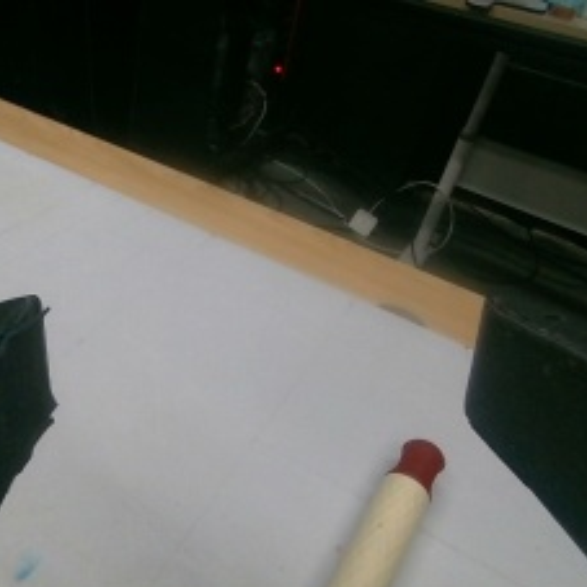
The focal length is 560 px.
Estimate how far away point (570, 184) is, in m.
1.423
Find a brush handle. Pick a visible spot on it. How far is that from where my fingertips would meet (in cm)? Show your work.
Where the fingertips would meet: pixel (258, 342), depth ≈ 11.2 cm
Brush handle: pixel (360, 583), depth ≈ 22.6 cm
Ahead = object depth - fingertip depth = 22.6 - 11.2 = 11.4 cm
Right of the fingertips ≈ 5.0 cm
Down from the fingertips ≈ 10.4 cm
Distance = √(ahead² + right² + down²) = √(11.4² + 5.0² + 10.4²) = 16.2 cm
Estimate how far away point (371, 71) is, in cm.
165.5
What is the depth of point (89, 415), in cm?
29.7
